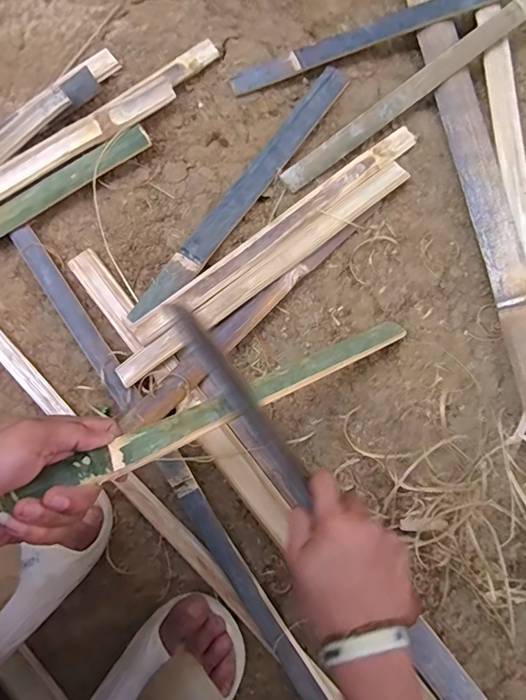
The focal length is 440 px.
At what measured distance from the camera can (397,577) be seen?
352mm

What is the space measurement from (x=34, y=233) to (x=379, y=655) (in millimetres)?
550

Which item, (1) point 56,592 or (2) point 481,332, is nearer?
(1) point 56,592

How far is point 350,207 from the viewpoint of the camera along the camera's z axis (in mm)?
509

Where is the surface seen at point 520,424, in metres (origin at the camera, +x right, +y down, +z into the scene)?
(0.277, 0.079, 0.490)

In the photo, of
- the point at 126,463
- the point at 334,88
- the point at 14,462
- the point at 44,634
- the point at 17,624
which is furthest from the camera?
the point at 334,88

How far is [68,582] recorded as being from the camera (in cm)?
46.5

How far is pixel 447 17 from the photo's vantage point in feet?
1.74

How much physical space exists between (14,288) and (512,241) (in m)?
0.58

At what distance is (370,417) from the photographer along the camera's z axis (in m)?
0.50

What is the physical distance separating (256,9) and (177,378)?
48.7 centimetres

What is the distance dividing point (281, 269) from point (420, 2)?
38.9 cm

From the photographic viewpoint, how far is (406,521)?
47.6 cm

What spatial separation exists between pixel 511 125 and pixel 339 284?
28.1 centimetres

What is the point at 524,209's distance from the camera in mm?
512

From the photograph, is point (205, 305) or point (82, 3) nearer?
point (205, 305)

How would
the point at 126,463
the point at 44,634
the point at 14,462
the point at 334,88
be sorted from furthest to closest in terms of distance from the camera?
the point at 334,88 > the point at 44,634 > the point at 126,463 > the point at 14,462

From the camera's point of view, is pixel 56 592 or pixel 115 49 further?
pixel 115 49

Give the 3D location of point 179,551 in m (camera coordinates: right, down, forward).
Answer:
(-0.088, 0.212, 0.480)

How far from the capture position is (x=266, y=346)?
0.52 meters

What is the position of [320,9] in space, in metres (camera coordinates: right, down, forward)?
(0.077, -0.455, 0.569)

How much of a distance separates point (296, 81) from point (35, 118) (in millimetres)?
330

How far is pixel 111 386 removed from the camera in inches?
19.39
